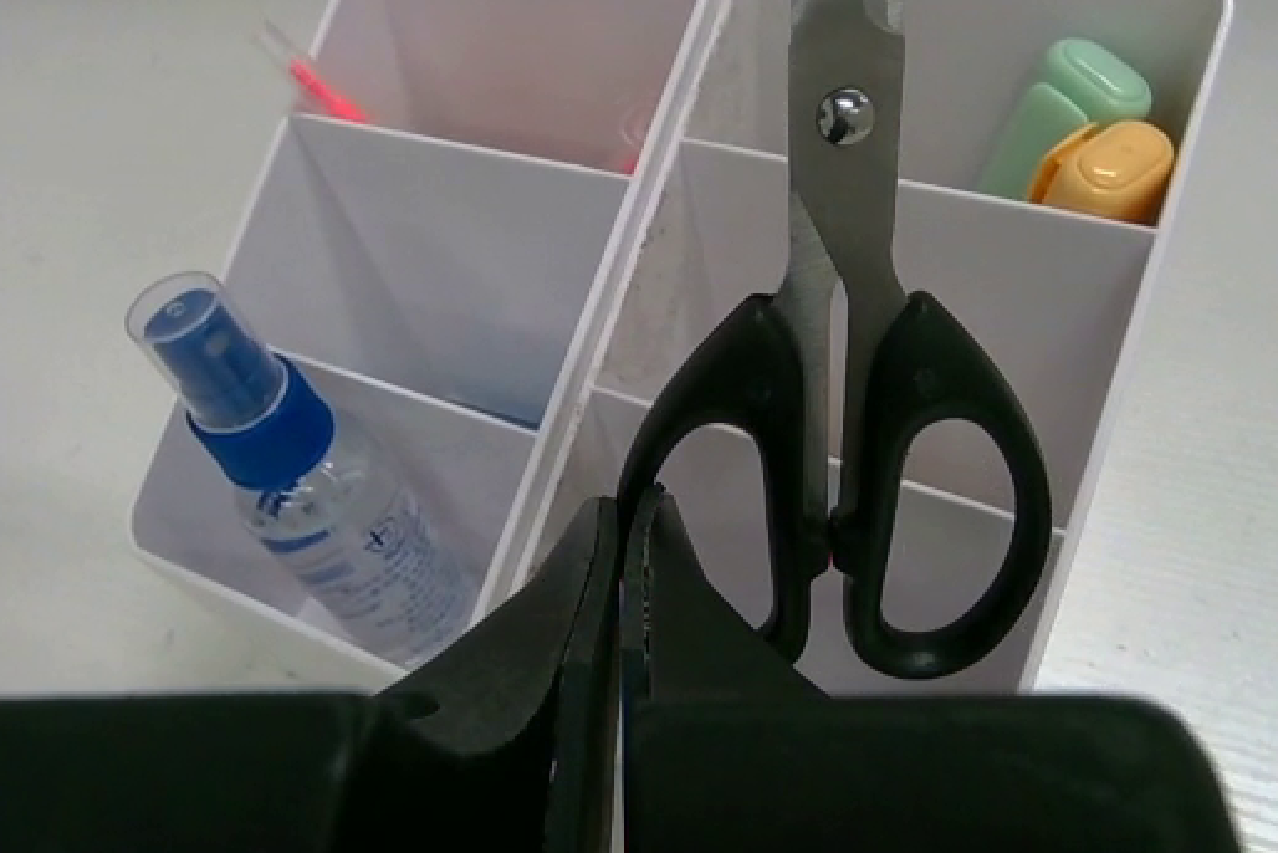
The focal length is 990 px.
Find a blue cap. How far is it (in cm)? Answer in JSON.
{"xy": [257, 414], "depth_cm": 17.6}
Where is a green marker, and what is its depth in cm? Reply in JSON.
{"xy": [1080, 85], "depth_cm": 18.5}
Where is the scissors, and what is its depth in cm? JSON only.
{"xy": [921, 371], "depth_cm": 13.1}
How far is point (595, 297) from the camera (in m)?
0.19
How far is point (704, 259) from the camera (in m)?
0.22
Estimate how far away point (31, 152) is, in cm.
44.6
